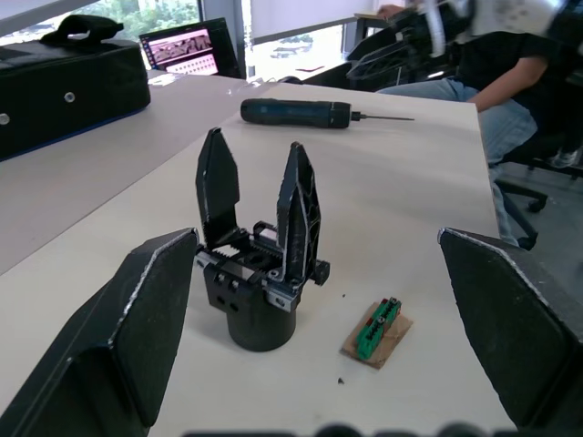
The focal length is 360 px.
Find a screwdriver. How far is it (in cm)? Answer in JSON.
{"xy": [260, 111], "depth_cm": 53.0}
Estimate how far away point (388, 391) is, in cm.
21.1
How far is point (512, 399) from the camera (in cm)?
7.1
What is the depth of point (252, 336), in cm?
22.1
